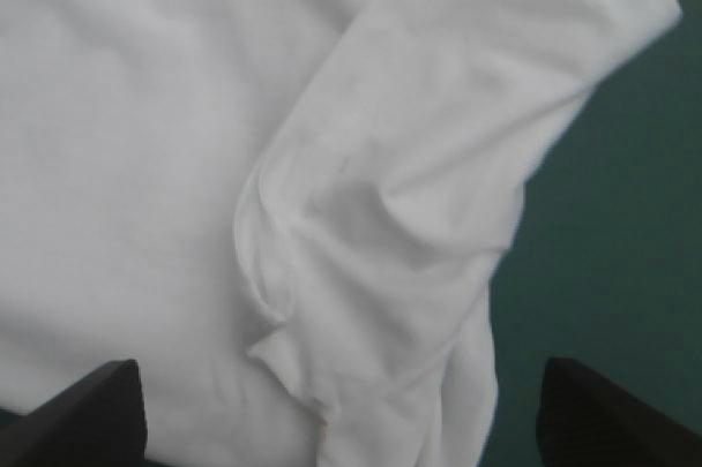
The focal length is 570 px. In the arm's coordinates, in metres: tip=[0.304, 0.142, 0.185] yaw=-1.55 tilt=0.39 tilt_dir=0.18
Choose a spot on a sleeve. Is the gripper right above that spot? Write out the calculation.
Sleeve: at (380, 204)
Where the gripper would land: (348, 347)
Offset right in the picture ~ 0.010 m
Offset up in the picture ~ 0.049 m
Picture right, in the arm's axes = (cos(yaw), sin(yaw)) = (cos(-1.55), sin(-1.55)) = (0.021, -1.000)
Picture up, in the arm's axes = (-sin(yaw), cos(yaw)) = (1.000, 0.021)
Move = offset right * picture right + offset up * picture up = 0.010 * (0.021, -1.000) + 0.049 * (1.000, 0.021) = (0.049, -0.009) m
Target = tip + move = (0.304, 0.142) + (0.049, -0.009) = (0.353, 0.133) m
Distance to move = sqrt(0.049**2 + (-0.009)**2) = 0.050 m
Lined up (within 0.02 m)? 0.050 >= 0.02, so no
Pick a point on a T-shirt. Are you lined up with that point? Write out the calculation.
T-shirt: at (256, 198)
Where the gripper would land: (348, 347)
Offset right in the picture ~ -0.034 m
Offset up in the picture ~ 0.052 m
Picture right, in the arm's axes = (cos(yaw), sin(yaw)) = (cos(-1.55), sin(-1.55)) = (0.021, -1.000)
Picture up, in the arm's axes = (-sin(yaw), cos(yaw)) = (1.000, 0.021)
Move = offset right * picture right + offset up * picture up = -0.034 * (0.021, -1.000) + 0.052 * (1.000, 0.021) = (0.051, 0.035) m
Target = tip + move = (0.304, 0.142) + (0.051, 0.035) = (0.355, 0.177) m
Distance to move = sqrt(0.051**2 + 0.035**2) = 0.062 m
Lined up (within 0.02 m)? 0.062 >= 0.02, so no
